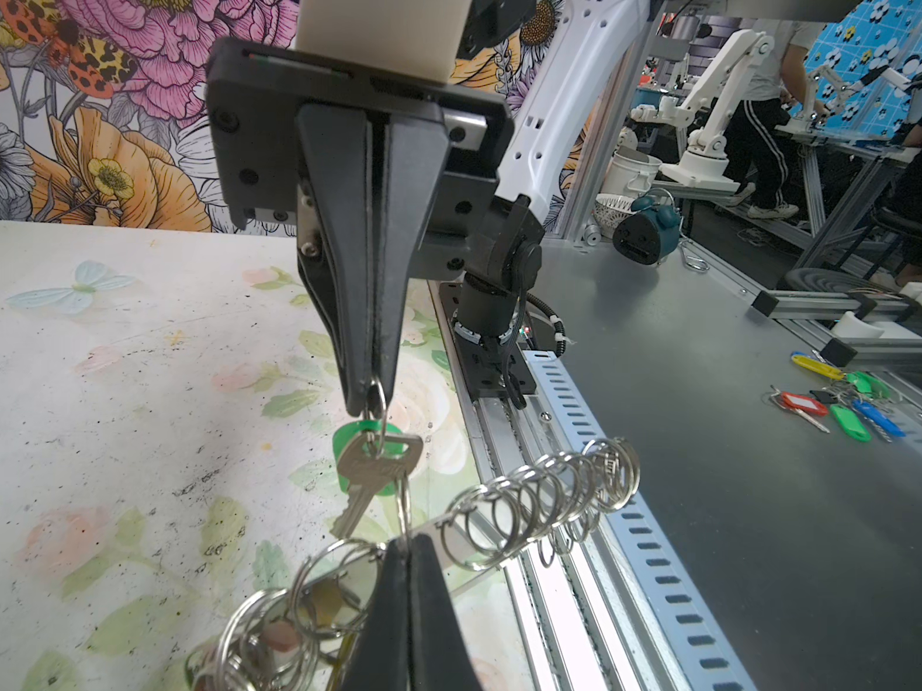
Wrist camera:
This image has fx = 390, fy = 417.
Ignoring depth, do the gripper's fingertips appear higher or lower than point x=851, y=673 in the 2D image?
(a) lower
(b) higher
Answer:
b
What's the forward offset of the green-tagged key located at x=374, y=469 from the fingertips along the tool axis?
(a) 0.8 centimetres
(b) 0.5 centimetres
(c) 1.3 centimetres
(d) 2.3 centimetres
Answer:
d
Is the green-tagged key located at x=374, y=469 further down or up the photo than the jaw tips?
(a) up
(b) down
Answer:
a
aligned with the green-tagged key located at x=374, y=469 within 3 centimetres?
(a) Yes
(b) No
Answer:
a
